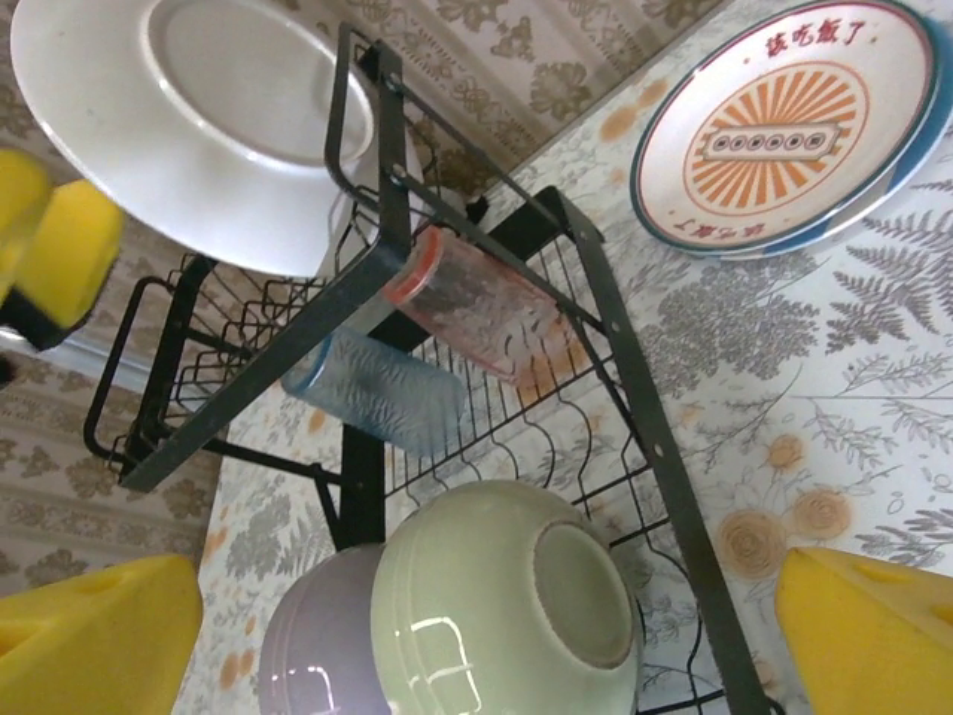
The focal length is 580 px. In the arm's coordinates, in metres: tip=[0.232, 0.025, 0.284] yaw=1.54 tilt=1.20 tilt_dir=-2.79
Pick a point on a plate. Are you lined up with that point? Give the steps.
Plate: pixel (801, 110)
Where the gripper would land if lowered straight down: (913, 687)
Gap right in the picture: about 0.070 m, ignoring height (the point only appears left of the landing spot because of the viewpoint)
Gap up in the picture: about 0.339 m
Picture right, in the arm's axes = (cos(yaw), sin(yaw)) = (cos(1.54), sin(1.54)) = (0.031, 1.000)
Picture up, in the arm's axes = (-sin(yaw), cos(yaw)) = (-1.000, 0.031)
Move = gap right * picture right + gap up * picture up = 0.070 * (0.031, 1.000) + 0.339 * (-1.000, 0.031) = (-0.337, 0.081) m
Target = tip + move = (0.232, 0.025) + (-0.337, 0.081) = (-0.105, 0.106) m
Length of the move = sqrt((-0.337)^2 + 0.081^2) = 0.347 m
Lined up (within 0.02 m)? 0.347 >= 0.02, so no
